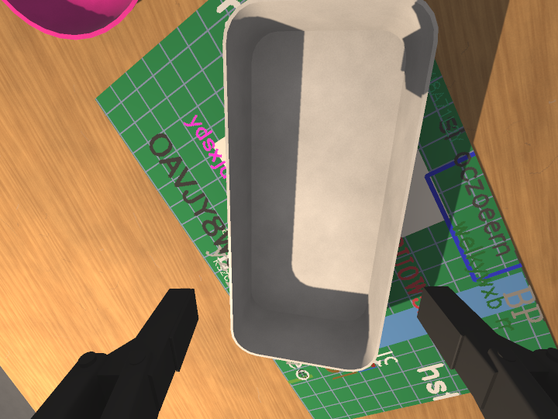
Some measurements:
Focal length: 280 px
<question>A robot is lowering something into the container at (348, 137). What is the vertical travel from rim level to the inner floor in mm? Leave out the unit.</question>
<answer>53</answer>
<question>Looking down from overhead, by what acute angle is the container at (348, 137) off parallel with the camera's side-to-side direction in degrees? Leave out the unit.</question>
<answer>88</answer>
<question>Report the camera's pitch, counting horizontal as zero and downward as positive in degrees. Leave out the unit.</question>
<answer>69</answer>
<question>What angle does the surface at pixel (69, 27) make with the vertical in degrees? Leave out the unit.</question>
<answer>41</answer>
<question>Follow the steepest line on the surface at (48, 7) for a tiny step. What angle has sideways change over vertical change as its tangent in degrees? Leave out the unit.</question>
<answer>51</answer>
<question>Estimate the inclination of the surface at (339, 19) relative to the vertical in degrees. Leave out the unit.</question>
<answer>0</answer>
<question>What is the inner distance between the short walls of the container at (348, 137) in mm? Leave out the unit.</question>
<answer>235</answer>
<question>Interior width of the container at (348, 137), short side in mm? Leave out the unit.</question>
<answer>107</answer>
